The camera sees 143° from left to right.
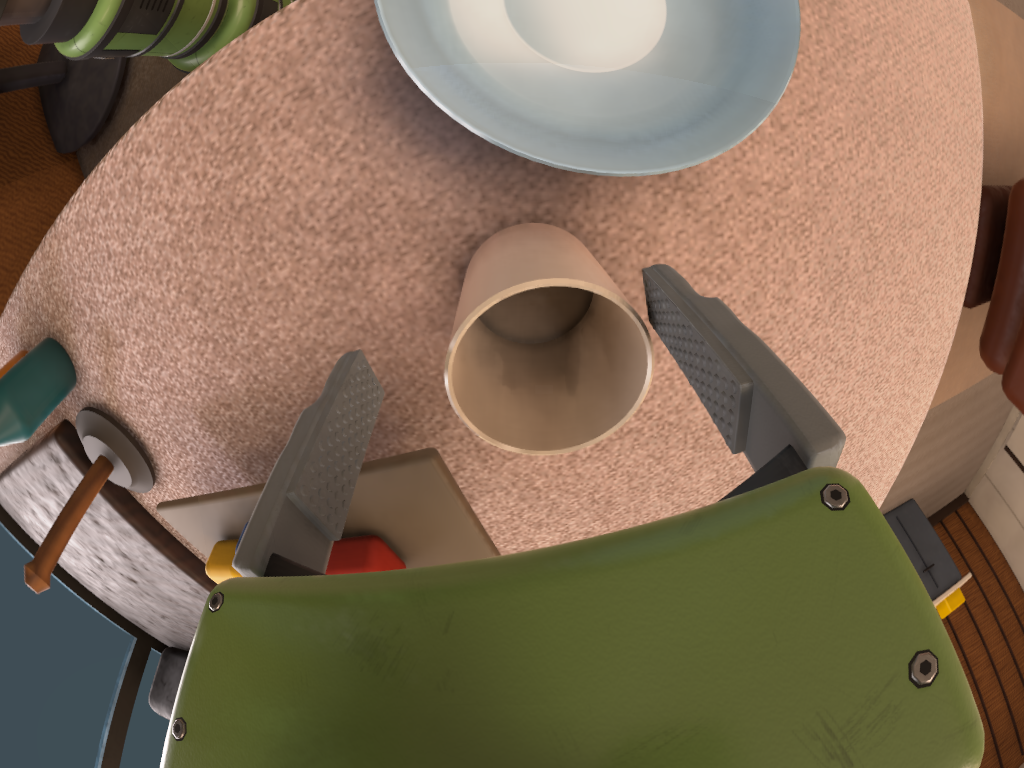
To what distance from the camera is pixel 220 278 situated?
201mm

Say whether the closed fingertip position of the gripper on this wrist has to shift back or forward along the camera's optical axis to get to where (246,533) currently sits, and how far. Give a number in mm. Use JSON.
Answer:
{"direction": "back", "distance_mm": 65}

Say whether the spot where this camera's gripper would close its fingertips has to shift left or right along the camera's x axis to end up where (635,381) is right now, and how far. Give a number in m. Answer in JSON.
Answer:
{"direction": "right", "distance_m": 0.051}

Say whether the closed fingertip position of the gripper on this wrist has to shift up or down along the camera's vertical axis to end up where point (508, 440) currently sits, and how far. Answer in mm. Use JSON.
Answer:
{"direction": "down", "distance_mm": 41}

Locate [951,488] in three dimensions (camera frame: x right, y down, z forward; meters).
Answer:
(3.869, 0.920, 2.005)

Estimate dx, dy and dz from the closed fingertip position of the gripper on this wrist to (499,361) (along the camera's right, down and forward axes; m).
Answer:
(-0.003, 0.007, 0.063)

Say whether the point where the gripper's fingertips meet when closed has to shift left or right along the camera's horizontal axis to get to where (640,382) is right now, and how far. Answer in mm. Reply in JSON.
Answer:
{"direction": "right", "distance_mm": 52}

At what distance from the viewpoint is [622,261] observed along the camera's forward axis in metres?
0.211

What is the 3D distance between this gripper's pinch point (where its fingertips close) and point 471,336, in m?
0.054

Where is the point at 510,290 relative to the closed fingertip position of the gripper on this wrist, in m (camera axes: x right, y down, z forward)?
(0.003, -0.011, -0.021)

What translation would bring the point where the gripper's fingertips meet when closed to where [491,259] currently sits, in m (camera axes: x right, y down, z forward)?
(-0.005, -0.032, 0.015)

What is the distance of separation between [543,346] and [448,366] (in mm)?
99

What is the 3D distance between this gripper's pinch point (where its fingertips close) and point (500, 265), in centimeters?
2.6

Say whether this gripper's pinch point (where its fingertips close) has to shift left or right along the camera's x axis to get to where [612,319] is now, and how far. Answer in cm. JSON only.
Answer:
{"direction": "right", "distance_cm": 5.0}

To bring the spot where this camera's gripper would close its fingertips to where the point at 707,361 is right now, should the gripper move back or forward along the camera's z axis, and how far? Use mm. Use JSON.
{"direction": "back", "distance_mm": 54}

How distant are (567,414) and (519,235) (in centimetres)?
8.3

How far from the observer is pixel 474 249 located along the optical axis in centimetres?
20.5

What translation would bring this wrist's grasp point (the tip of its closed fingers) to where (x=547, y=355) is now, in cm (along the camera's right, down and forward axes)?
(2.2, 0.3, 7.6)

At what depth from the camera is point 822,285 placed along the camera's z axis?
218 millimetres

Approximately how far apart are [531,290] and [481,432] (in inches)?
3.58
